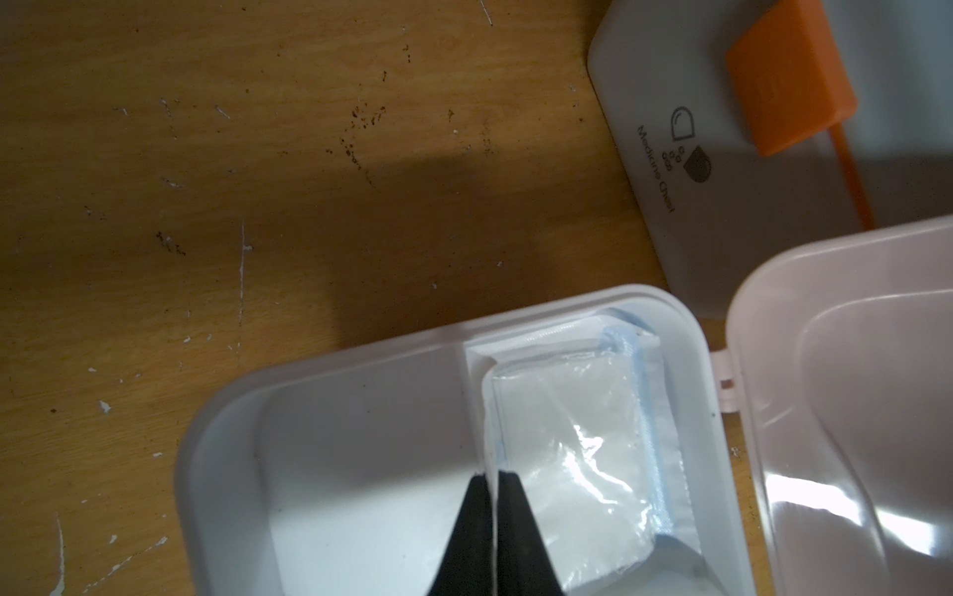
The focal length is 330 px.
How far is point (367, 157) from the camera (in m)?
0.218
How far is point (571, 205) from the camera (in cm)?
24.0
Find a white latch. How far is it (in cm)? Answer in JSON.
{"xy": [722, 369], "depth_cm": 10.9}
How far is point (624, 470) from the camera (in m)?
0.123
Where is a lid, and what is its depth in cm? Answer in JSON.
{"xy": [842, 313], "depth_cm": 11.3}
